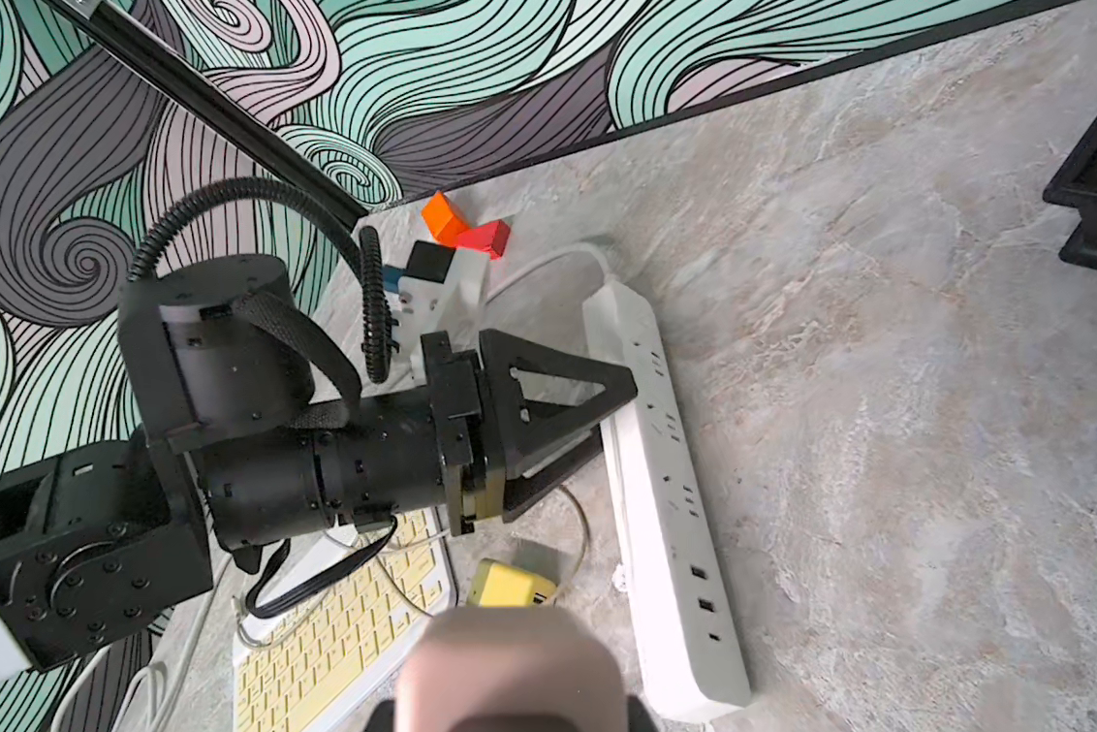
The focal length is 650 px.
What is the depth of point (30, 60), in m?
0.67
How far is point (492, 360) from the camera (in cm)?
31.7
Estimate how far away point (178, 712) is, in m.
0.61
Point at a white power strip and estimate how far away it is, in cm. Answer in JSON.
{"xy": [698, 685], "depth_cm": 26.8}
